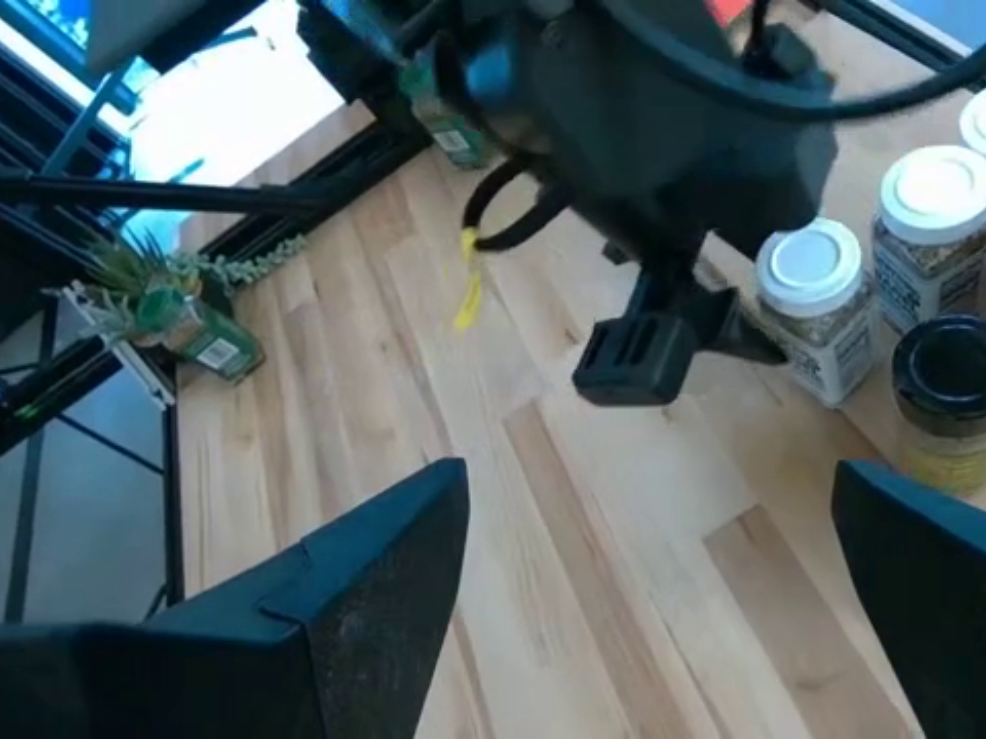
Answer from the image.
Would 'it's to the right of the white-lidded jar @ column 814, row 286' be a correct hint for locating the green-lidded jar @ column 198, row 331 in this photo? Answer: no
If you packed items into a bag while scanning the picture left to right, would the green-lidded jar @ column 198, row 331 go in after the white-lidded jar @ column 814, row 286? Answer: no
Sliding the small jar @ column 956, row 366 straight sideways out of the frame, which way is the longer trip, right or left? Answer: left
